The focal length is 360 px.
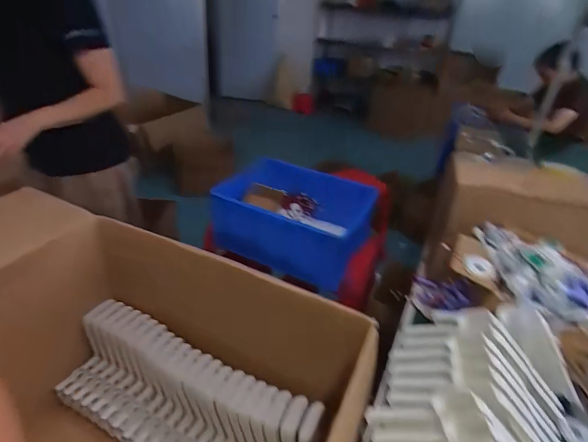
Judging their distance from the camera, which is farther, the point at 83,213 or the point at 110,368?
the point at 110,368

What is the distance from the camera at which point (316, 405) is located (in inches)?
29.76

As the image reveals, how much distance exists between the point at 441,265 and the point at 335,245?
38.7 centimetres

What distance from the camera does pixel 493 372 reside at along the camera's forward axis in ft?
1.67

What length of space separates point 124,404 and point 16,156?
0.79 metres

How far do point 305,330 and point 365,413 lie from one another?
0.854 feet

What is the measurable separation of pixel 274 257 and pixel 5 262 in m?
0.87

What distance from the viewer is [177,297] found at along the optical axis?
2.559ft

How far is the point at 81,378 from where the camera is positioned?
2.962 feet

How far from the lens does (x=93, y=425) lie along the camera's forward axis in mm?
850

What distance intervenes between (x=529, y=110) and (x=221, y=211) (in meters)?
2.22

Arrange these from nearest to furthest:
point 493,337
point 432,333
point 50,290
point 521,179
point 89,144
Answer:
point 493,337, point 432,333, point 50,290, point 521,179, point 89,144

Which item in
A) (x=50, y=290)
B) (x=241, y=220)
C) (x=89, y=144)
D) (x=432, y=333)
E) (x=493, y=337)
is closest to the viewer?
(x=493, y=337)

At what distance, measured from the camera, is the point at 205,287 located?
2.502 feet

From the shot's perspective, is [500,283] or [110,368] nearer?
[500,283]

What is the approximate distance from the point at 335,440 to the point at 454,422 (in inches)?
6.05

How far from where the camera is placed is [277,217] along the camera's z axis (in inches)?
49.92

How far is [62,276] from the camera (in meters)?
0.72

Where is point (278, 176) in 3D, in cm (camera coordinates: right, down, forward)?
(-6.5, -18.4, 149.6)

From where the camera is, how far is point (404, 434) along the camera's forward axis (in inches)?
20.29

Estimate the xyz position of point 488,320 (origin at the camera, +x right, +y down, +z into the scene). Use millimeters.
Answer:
(317, 162, 589)

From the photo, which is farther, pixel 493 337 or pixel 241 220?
pixel 241 220

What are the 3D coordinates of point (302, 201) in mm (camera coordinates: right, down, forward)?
(37, -81, 1515)
